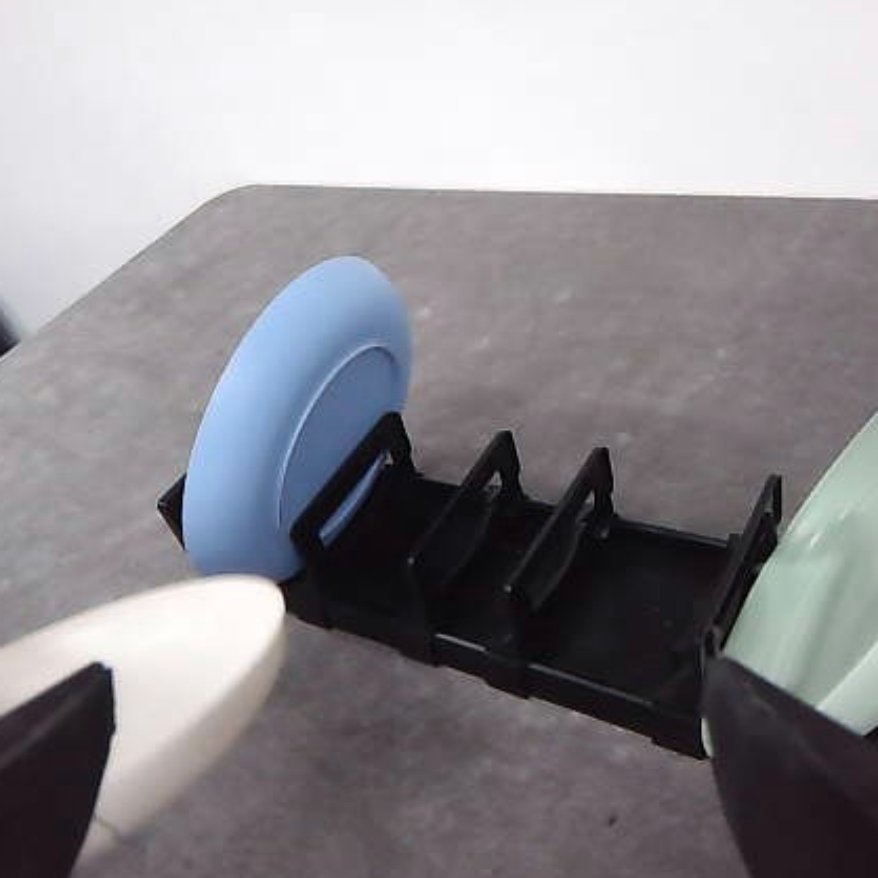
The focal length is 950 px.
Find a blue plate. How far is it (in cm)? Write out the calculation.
Location: (318, 370)
Edge pixels: (197, 568), (383, 275)
Span in the image = √((383 − 197)² + (568 − 275)²) = 347 px
Physical span ≈ 18.3 cm
Depth = focal length × physical span / span in the image = 950 × 18.3 / 347 = 50.1 cm
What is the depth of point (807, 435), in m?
0.556
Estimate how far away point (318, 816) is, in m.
0.460
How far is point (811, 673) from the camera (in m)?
0.405
